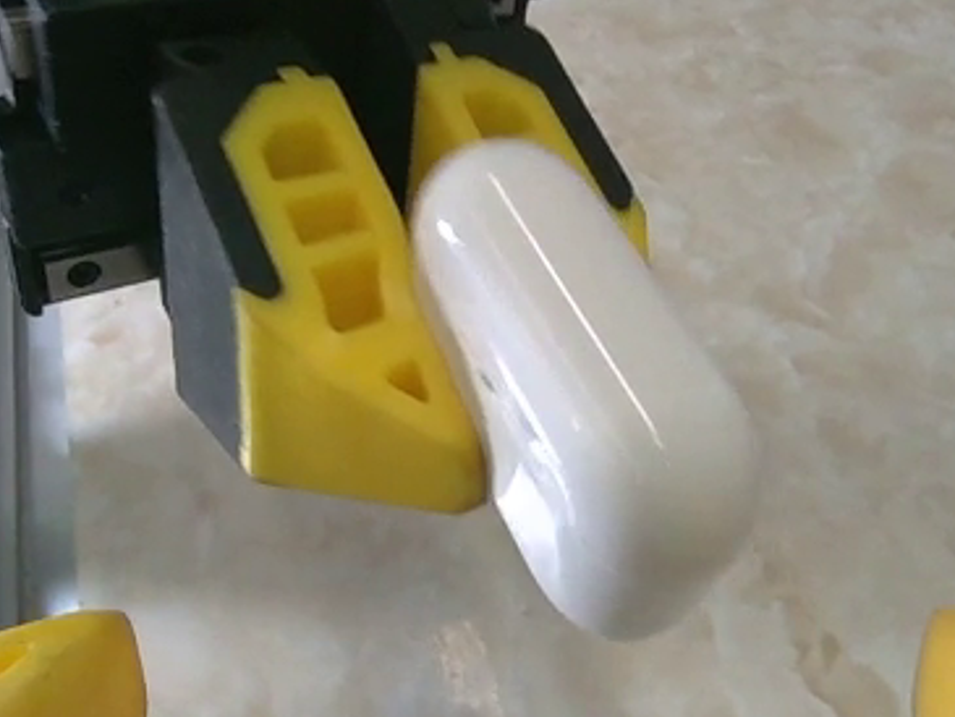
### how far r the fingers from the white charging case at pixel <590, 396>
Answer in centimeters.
approximately 3.0 cm

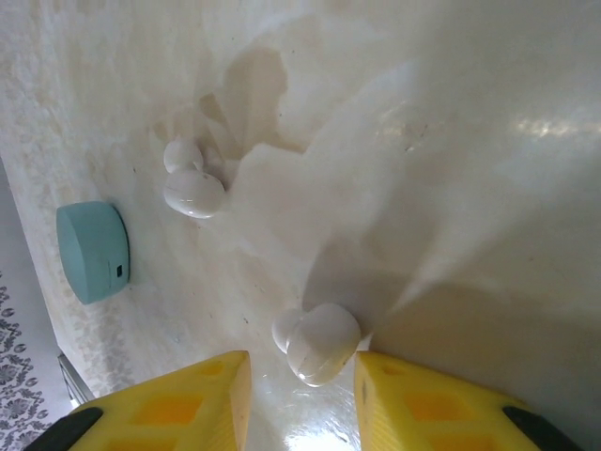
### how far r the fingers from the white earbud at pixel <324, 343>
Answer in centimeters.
approximately 1.4 cm

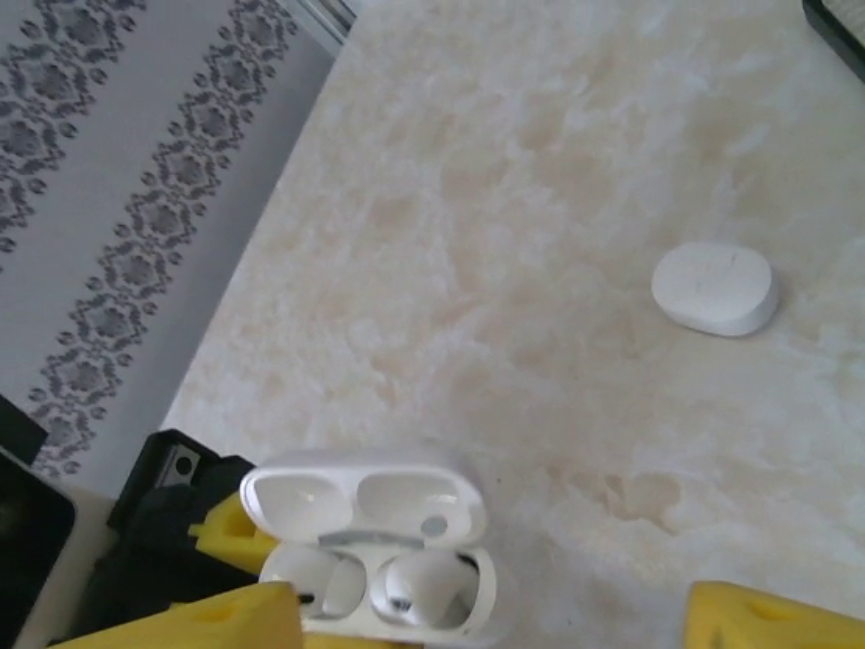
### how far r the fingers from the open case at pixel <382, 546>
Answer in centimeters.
approximately 4.9 cm

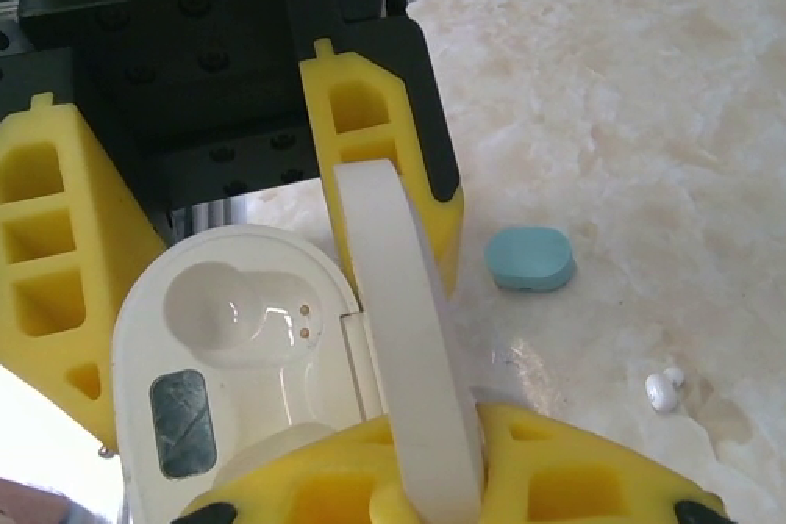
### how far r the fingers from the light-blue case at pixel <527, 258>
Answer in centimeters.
approximately 32.5 cm

